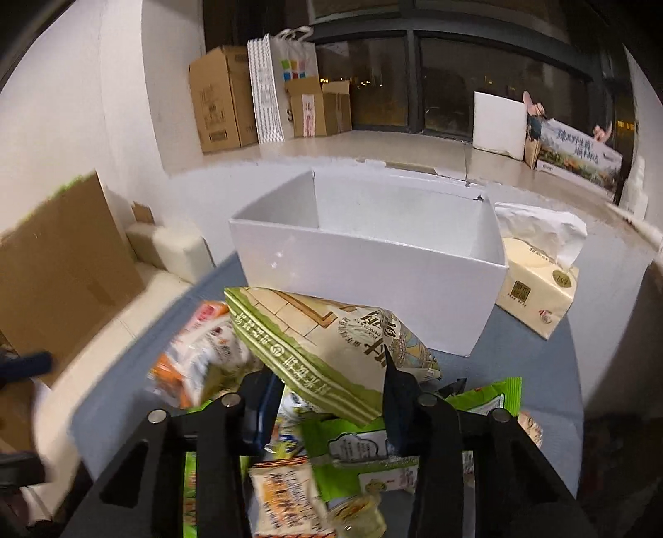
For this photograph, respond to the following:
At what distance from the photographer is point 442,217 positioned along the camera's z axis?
0.347 meters

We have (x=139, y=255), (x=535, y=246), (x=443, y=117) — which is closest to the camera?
(x=535, y=246)

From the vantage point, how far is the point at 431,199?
1.118ft

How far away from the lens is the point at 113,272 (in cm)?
64.6

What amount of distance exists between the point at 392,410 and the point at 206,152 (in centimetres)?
103.8

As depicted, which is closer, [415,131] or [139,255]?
[415,131]

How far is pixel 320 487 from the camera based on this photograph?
146mm

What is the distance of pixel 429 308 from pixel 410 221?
0.658 feet

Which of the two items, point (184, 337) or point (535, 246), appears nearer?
point (184, 337)

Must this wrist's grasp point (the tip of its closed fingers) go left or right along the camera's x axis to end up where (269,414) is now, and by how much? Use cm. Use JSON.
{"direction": "left", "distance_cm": 2.0}

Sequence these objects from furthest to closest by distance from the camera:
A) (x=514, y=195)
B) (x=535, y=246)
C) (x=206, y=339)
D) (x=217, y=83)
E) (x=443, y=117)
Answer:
(x=443, y=117), (x=217, y=83), (x=514, y=195), (x=535, y=246), (x=206, y=339)

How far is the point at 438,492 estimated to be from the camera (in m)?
0.039

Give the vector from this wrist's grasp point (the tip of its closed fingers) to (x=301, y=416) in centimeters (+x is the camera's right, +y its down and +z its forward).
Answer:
(-1.8, 4.9, 2.3)

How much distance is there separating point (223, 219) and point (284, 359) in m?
0.704

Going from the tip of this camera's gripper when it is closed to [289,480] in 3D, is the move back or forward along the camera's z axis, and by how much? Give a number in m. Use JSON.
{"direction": "forward", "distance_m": 0.022}

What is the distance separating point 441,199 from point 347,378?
1.092ft

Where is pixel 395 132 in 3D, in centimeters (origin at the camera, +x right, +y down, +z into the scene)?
(24.9, -55.6, 77.9)

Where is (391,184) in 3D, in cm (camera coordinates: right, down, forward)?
(9.9, -15.6, 36.1)

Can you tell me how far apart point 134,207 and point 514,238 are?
145.9 cm

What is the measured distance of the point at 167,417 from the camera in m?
0.062

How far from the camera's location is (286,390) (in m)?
0.159

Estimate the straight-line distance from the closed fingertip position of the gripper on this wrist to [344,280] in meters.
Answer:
0.125

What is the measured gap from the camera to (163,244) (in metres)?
0.812

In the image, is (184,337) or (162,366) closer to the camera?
(184,337)

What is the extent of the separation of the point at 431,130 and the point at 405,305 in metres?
0.838

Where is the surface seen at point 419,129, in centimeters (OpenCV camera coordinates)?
(33.8, -57.2, 75.8)

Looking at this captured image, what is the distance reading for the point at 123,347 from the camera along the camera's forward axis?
0.596 metres
